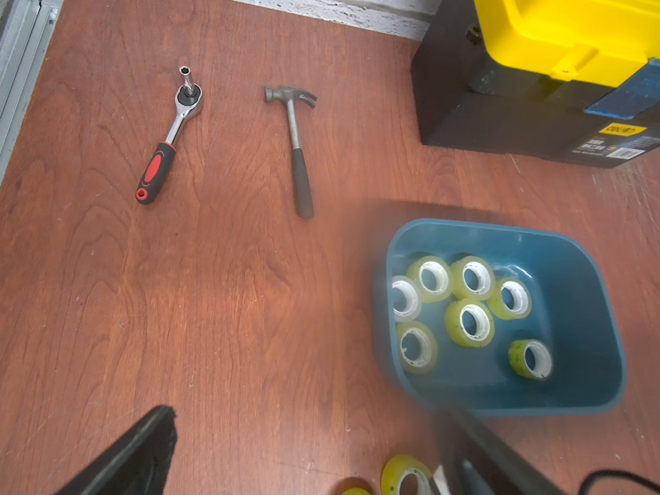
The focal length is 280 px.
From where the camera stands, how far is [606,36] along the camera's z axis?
0.261 metres

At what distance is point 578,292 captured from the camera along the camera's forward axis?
1.087 feet

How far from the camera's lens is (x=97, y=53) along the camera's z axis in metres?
0.321

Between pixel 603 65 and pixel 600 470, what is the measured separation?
39.2cm

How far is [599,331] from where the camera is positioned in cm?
31.0

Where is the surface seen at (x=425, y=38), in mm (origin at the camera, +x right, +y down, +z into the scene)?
(127, -265, 395)

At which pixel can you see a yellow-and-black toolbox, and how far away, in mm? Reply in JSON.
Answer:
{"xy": [560, 85], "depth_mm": 296}

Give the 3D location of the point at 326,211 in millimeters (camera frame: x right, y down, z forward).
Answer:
(-6, -39, 334)

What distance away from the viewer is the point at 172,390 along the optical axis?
0.792 ft

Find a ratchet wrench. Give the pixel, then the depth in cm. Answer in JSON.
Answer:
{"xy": [170, 137], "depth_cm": 29.8}

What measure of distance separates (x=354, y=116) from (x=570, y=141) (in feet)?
0.940

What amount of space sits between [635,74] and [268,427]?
0.462 metres

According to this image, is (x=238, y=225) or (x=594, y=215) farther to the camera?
(x=594, y=215)

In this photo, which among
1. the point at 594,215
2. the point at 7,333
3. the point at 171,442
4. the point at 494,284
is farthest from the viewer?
the point at 594,215

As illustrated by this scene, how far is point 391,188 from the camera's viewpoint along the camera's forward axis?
36.8 centimetres

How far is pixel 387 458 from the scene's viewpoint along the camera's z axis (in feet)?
0.896

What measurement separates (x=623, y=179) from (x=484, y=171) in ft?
0.843

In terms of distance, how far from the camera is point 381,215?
352 millimetres

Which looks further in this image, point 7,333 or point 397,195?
point 397,195

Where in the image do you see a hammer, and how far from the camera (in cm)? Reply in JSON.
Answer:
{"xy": [296, 150], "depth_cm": 33.4}

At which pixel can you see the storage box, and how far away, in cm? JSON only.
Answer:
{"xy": [585, 300], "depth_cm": 32.5}
